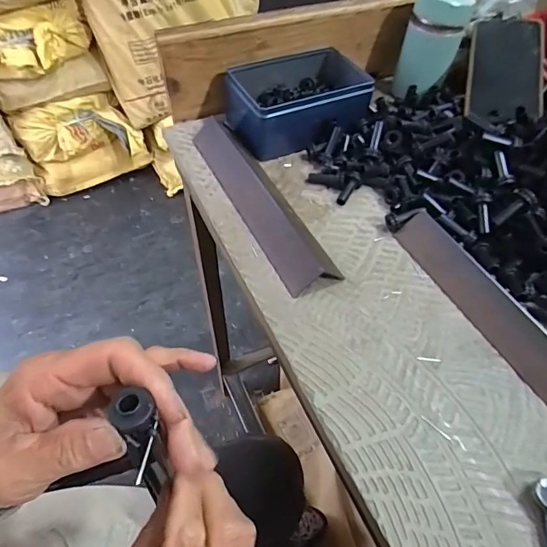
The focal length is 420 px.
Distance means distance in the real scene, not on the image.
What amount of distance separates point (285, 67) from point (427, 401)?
0.41 metres

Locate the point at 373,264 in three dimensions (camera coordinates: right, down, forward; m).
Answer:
(0.091, -0.008, 0.382)

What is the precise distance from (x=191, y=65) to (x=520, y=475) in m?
0.48

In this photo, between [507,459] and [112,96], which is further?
[112,96]

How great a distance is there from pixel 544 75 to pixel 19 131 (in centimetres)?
152.9

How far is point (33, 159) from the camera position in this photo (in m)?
1.50

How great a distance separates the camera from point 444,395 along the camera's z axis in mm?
307

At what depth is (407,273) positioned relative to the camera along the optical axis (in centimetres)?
37.8

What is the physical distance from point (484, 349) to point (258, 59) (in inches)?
15.38

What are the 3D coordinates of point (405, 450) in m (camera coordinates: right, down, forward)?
(0.089, 0.120, 0.282)

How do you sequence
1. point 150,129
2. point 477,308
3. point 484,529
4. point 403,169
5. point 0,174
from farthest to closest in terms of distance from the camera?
point 150,129 > point 0,174 > point 403,169 > point 477,308 > point 484,529

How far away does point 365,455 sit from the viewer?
0.28 meters

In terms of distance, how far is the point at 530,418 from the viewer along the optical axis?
30.1 cm

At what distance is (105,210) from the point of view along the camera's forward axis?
5.286 feet

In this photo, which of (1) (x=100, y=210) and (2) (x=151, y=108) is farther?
(1) (x=100, y=210)

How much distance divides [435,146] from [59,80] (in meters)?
1.37

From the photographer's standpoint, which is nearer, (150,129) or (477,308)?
(477,308)

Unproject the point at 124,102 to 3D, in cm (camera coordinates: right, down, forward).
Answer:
(-50.8, -58.3, 143.0)

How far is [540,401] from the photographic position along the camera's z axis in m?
0.31

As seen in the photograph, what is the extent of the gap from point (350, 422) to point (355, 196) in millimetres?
239

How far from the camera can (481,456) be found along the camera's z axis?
11.10 inches

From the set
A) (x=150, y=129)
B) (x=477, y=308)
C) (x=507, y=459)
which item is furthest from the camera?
(x=150, y=129)

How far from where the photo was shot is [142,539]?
0.678 ft
